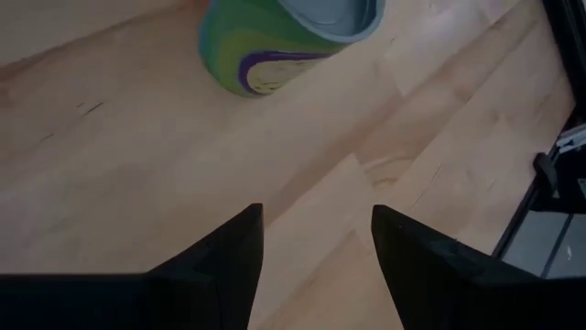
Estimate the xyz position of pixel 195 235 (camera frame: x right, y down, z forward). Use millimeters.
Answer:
(-55, 37, 165)

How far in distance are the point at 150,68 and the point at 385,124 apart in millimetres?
176

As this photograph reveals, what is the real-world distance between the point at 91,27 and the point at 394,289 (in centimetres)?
17.7

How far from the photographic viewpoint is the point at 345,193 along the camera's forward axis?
0.220 meters

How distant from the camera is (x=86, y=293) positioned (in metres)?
0.035

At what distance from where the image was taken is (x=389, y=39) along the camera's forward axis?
0.836 feet

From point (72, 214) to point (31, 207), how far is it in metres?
0.015

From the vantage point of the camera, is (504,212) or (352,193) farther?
(504,212)

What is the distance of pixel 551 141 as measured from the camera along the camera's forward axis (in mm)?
411

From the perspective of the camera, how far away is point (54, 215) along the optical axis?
0.439ft

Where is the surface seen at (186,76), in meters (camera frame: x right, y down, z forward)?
(-0.061, -0.051, 0.167)

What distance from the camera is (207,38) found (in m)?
0.155

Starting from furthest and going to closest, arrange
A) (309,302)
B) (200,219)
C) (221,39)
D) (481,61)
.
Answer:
(481,61)
(309,302)
(200,219)
(221,39)

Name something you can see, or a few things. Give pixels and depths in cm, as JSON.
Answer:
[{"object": "green can", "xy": [276, 38], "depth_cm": 11.9}]

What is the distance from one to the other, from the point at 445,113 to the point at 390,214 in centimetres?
23.8

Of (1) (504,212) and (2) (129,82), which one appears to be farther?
(1) (504,212)

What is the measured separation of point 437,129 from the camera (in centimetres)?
28.1

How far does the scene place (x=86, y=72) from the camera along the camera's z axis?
0.143 m
